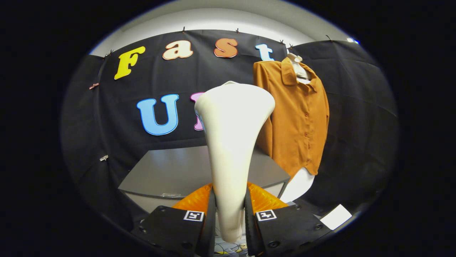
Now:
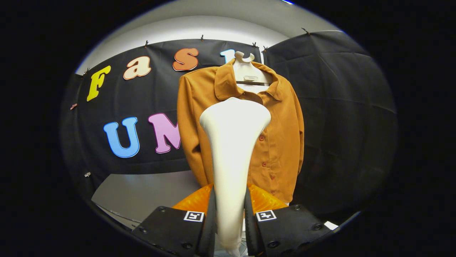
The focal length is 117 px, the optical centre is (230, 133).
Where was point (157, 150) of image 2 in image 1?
[196, 126]
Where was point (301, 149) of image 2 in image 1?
[326, 129]
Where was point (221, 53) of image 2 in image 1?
[256, 46]
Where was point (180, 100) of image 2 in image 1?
[259, 80]
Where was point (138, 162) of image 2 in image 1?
[172, 140]
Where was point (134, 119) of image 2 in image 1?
[176, 96]
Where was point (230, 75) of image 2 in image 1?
[291, 69]
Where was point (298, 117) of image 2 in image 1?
[325, 105]
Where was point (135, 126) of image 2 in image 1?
[175, 103]
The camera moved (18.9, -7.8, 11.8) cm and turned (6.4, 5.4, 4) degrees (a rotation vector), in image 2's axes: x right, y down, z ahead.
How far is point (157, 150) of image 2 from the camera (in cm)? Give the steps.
Same point in image 1: (196, 126)
Lens distortion: too large to triangulate
Estimated depth ~ 72.1 cm
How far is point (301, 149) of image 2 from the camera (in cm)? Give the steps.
Same point in image 1: (326, 129)
Lens distortion: too large to triangulate
Estimated depth ~ 42.8 cm
